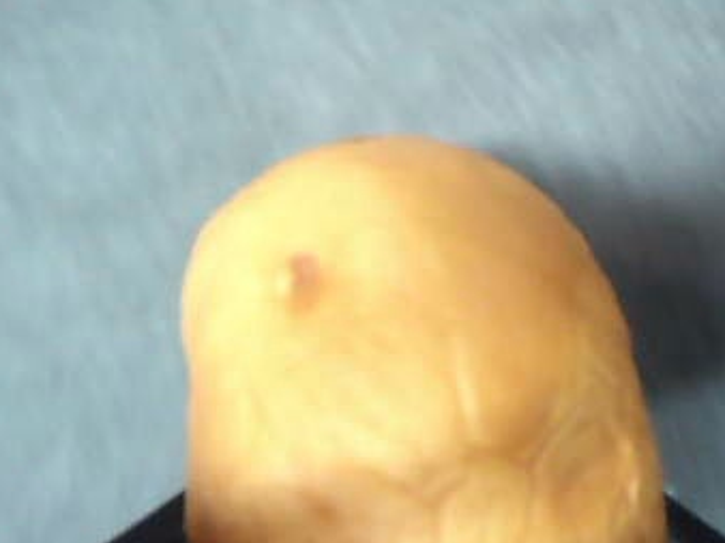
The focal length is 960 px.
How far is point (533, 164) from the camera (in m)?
0.15
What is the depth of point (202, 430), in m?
0.10
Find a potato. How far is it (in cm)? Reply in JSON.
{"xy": [415, 449], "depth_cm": 8.4}
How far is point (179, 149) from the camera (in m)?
0.14
